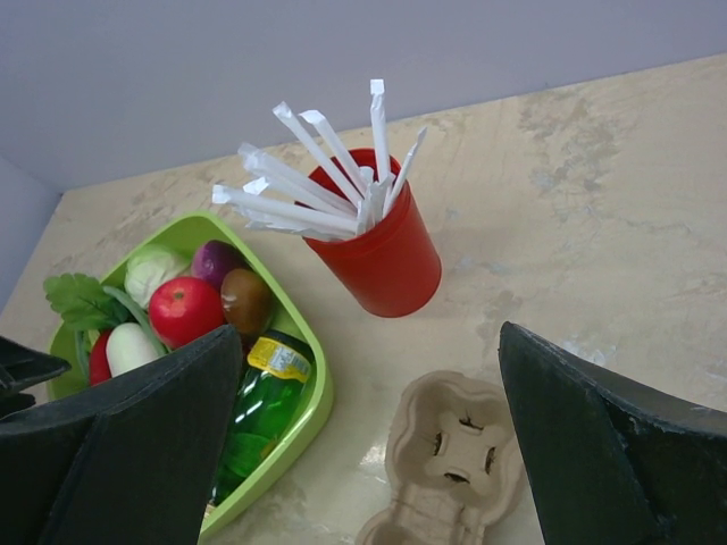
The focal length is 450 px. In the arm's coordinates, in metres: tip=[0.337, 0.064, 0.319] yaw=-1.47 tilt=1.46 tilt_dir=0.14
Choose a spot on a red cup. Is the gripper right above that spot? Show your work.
Red cup: at (390, 266)
Where the gripper would land: (485, 471)
Offset right in the image ≈ -0.053 m
Offset up in the image ≈ 0.167 m
Image right, in the arm's axes = (cos(yaw), sin(yaw)) = (cos(-1.47), sin(-1.47)) = (0.101, -0.995)
Image up, in the arm's axes = (-sin(yaw), cos(yaw)) = (0.995, 0.101)
Move = offset right × image right + offset up × image up = -0.053 × (0.101, -0.995) + 0.167 × (0.995, 0.101) = (0.161, 0.070) m
Goal = tip + move = (0.337, 0.064) + (0.161, 0.070) = (0.498, 0.134) m
Length of the move = √(0.161² + 0.070²) = 0.176 m
Lined up (within 0.02 m)? 0.176 ≥ 0.02, so no
